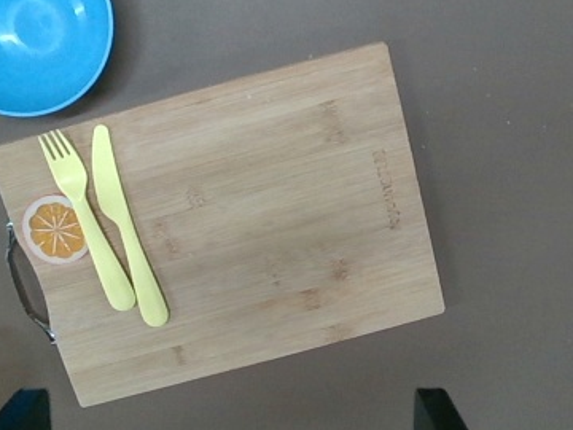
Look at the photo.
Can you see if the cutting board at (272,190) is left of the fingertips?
No
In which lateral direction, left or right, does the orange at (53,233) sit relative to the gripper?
Left
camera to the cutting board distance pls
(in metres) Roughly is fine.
Approximately 0.50 m
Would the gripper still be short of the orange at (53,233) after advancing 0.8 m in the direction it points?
No
